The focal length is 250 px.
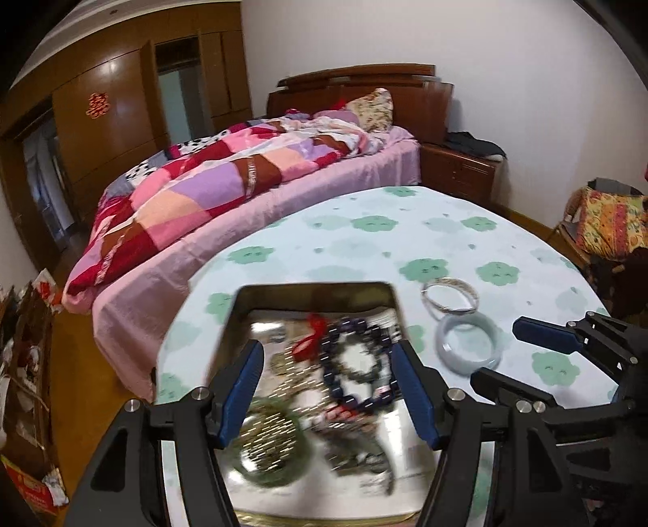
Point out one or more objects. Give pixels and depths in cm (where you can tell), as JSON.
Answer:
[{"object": "red ribbon", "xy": [312, 337], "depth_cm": 21.8}, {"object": "green bangle", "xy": [267, 450]}, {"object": "dark bead bracelet", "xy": [357, 365]}, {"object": "open tin", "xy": [312, 289], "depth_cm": 23.4}]

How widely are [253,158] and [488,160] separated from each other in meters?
1.349

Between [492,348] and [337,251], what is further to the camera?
[337,251]

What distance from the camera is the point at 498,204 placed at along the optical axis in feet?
4.934

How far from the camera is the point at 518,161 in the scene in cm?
121.4

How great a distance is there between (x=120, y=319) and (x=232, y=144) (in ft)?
3.077

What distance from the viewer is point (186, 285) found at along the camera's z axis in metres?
0.708

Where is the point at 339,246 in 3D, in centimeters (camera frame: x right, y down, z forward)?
(1.8, -4.5, 34.1)

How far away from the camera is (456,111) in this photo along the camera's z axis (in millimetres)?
1338

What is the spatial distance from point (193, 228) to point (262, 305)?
0.634 meters

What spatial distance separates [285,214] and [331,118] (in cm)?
88.6

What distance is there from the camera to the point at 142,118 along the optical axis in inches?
72.65

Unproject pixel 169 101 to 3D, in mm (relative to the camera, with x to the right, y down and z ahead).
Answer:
(-2305, -2607, 2397)

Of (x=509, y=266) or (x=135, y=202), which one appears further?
(x=135, y=202)

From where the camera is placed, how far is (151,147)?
6.985ft

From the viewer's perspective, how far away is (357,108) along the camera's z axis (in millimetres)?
1498

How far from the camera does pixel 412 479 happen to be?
0.127 m
